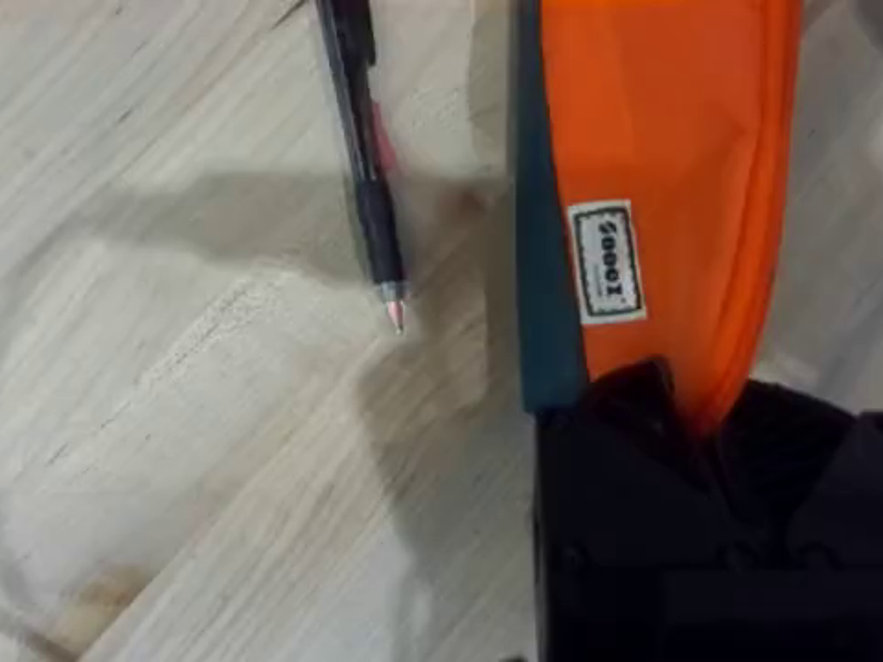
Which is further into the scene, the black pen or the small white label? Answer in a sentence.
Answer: Depth comparison of the black pen and the small white label: the farther is the black pen.
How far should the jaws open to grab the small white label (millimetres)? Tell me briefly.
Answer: Measured across, the small white label comes to 18 millimetres.
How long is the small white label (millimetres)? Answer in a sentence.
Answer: Based on the photo, the length of the small white label is estimated at 34 millimetres.
